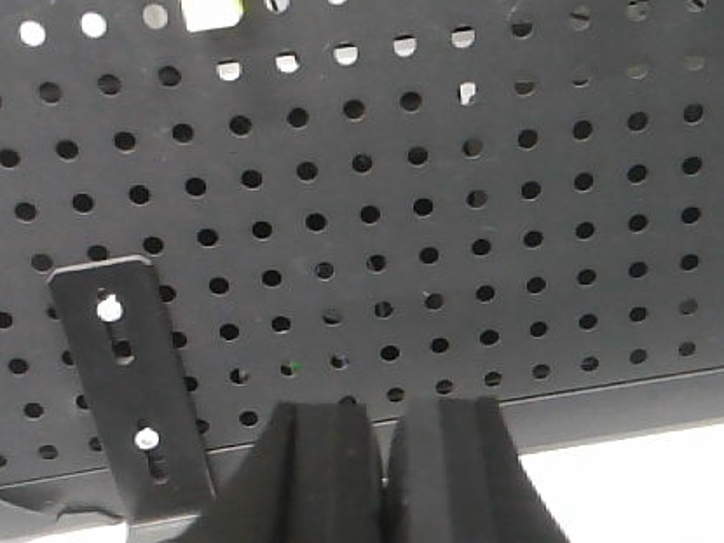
| the black slotted bracket at (133, 372) z-depth | 10 inches |
| closer to viewer the spot at pixel (564, 428) vs the spot at pixel (658, 86) | the spot at pixel (658, 86) |
| the spot at pixel (553, 355) compared to the spot at pixel (246, 102), nearer | the spot at pixel (246, 102) |
| the dark pegboard at (543, 208) observed depth | 10 inches |
